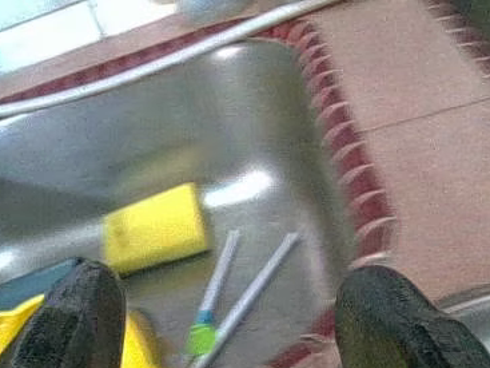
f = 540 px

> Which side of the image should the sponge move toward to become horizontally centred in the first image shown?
right
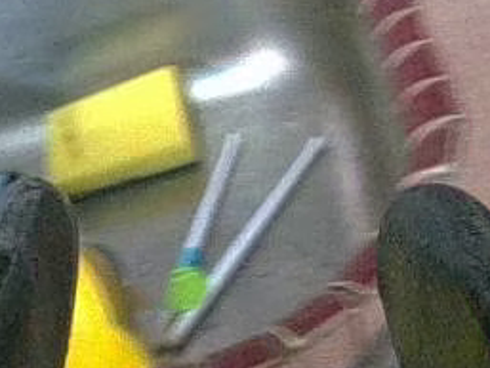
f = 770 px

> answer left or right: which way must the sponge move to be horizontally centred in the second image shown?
right
